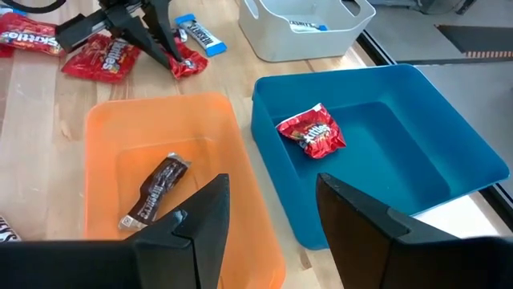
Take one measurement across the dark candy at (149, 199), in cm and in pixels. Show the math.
True span ~ 8.2 cm
Edges: (129, 231), (178, 155)
Span in the image = sqrt((178 - 129)**2 + (231 - 155)**2) = 90 px
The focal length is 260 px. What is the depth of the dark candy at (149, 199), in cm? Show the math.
Distance from the camera = focal length * true span / span in the image = 260 * 8.2 / 90 = 23.7 cm
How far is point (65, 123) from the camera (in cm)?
28.1
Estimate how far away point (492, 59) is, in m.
2.406
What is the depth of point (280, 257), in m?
0.188
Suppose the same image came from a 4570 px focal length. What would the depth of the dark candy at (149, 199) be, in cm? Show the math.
Distance from the camera = focal length * true span / span in the image = 4570 * 8.2 / 90 = 416.4 cm
